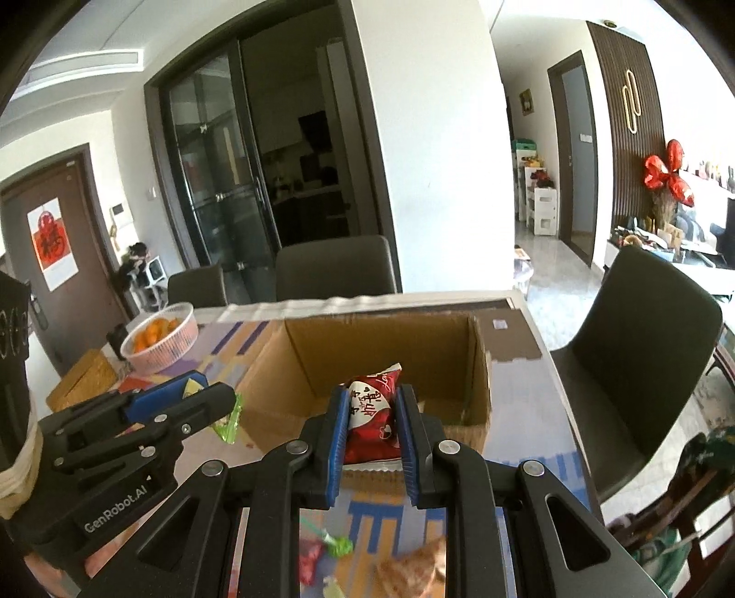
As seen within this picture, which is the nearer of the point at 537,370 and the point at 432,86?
the point at 537,370

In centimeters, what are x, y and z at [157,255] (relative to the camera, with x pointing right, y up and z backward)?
(-170.4, 48.4, -174.4)

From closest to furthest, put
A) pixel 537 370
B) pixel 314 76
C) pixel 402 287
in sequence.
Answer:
pixel 537 370 < pixel 402 287 < pixel 314 76

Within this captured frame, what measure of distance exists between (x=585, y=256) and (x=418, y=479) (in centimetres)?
320.7

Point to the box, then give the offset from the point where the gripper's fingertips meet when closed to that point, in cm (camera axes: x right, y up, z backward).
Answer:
[386,354], offset (1.7, -0.9, -21.1)

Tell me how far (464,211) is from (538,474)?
1336 mm

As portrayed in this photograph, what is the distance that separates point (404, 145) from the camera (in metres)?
1.102

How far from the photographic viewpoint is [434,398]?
1.200 feet

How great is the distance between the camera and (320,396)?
41.6 centimetres

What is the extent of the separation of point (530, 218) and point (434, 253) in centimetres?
257.7

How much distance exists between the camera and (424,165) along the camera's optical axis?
1.139m

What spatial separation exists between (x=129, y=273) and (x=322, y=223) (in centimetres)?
234.6

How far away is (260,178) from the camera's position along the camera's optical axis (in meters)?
1.418

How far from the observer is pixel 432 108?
980mm

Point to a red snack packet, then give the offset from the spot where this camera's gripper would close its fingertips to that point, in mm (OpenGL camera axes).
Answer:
(372,414), offset (-1, -2, 23)

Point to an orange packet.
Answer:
(414, 571)

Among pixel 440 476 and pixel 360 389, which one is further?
pixel 360 389

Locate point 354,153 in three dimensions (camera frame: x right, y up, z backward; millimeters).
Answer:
(-91, 865, -1324)

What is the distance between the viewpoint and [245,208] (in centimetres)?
157.1

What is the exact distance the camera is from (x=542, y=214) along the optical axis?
2.787 meters
